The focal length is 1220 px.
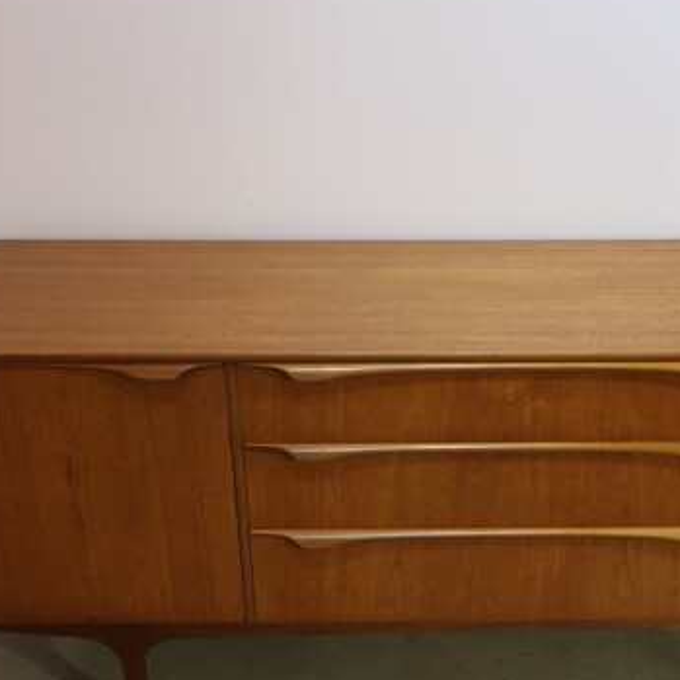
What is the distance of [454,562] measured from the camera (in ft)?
6.94

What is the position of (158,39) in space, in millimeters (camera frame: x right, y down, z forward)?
(-315, -520, 2258)

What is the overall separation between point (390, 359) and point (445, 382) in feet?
0.32

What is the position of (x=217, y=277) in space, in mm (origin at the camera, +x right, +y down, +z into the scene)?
(-216, -107, 2217)

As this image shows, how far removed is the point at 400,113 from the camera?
2302 millimetres

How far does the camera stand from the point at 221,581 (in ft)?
7.05

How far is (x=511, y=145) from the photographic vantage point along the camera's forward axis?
2.32 meters

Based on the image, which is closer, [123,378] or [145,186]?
[123,378]

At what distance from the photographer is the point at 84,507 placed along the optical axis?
2.08 meters

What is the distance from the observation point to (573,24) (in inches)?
87.1

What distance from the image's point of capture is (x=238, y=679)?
245cm

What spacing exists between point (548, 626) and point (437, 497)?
37 cm

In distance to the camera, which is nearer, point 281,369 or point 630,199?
point 281,369

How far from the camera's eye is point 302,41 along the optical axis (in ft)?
7.37

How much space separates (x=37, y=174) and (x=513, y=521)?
1.09 metres

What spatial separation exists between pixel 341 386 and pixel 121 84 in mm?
734

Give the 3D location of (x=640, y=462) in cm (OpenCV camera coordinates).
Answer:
(50, 20, 202)

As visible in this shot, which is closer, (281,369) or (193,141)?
(281,369)

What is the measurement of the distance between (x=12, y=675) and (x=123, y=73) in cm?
120

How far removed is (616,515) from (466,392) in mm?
362

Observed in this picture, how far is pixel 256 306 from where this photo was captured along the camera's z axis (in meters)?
2.11
